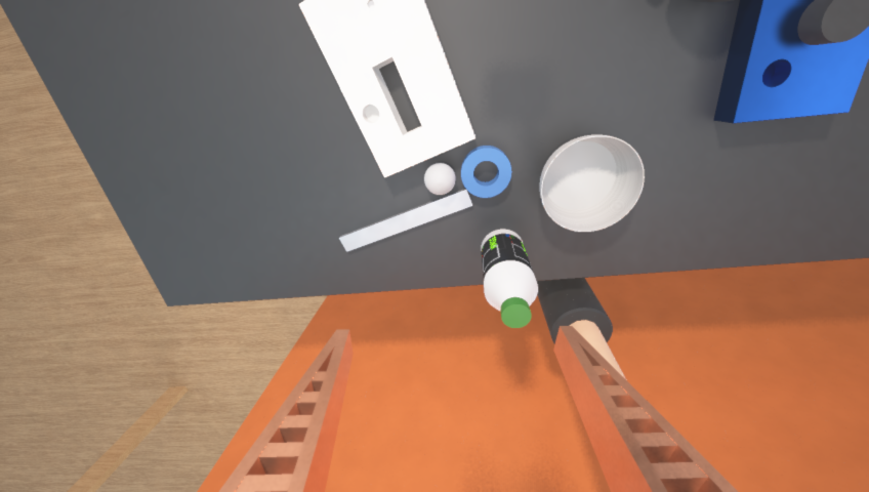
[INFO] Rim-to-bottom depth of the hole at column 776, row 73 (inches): 0.8
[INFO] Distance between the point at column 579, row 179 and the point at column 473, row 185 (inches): 5.3
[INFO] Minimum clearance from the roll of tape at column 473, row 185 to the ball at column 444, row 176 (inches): 0.3
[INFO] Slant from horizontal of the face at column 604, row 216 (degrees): 78
